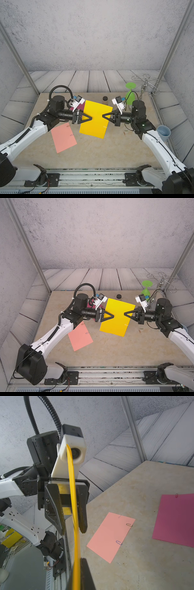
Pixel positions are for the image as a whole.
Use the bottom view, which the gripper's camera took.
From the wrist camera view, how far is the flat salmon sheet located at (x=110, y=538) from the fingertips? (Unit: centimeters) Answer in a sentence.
The gap from the gripper tips to the flat salmon sheet located at (x=110, y=538) is around 40.7 centimeters.
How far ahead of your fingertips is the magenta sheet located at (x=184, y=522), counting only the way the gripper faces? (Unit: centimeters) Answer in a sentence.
The magenta sheet located at (x=184, y=522) lies ahead of the gripper tips, along the gripper axis, by 22.8 centimeters.
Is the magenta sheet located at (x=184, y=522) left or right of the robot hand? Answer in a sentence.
With respect to the fingers, the magenta sheet located at (x=184, y=522) is located on the right.
